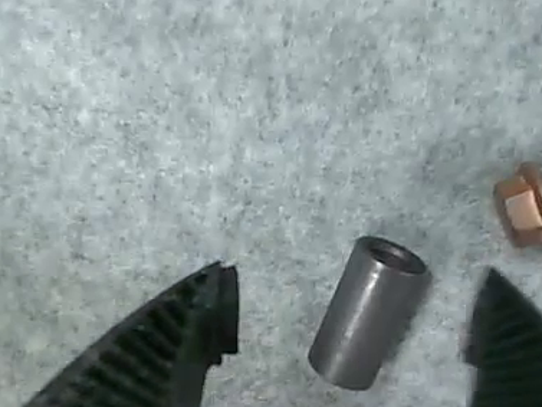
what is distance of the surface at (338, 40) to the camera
Somewhere near 14.7 cm.
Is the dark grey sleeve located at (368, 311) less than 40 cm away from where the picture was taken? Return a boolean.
true
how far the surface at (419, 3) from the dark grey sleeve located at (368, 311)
~7.0 cm
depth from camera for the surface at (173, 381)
It's roughly 10.1 cm from the lens.
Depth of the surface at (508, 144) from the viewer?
14.6 cm, roughly.
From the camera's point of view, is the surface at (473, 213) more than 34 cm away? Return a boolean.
false
